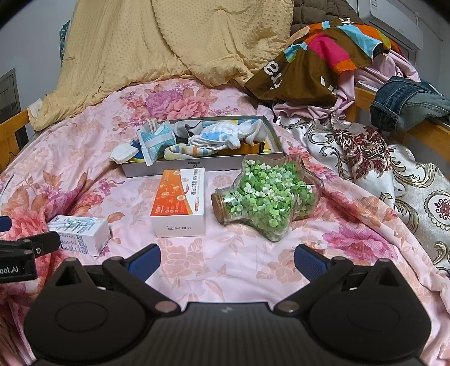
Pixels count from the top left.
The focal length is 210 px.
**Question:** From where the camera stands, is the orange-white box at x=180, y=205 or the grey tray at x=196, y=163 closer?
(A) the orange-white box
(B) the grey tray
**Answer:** A

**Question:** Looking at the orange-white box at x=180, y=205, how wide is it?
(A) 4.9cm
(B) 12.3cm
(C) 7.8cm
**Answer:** C

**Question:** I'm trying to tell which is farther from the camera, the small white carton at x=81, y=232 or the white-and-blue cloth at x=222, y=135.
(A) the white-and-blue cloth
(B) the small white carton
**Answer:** A

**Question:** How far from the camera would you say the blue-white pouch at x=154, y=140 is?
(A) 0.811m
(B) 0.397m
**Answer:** B

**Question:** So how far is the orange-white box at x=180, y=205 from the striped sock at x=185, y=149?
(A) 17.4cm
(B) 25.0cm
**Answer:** A

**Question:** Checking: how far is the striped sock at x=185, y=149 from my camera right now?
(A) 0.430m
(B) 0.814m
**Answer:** A

